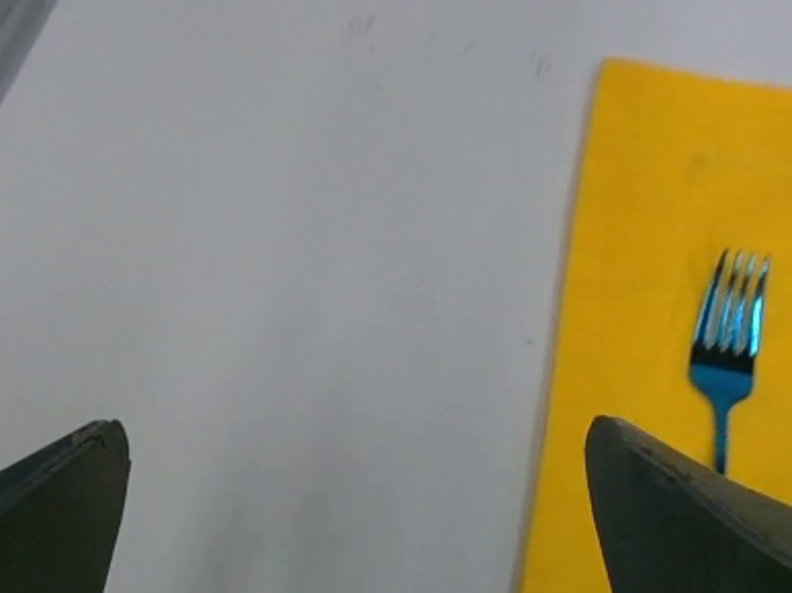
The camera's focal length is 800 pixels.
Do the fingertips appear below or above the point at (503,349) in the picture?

below

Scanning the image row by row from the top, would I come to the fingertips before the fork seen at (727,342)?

no

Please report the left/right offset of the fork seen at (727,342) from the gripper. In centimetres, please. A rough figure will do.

15 centimetres to the right

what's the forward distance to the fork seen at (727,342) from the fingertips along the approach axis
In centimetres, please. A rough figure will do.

12 centimetres

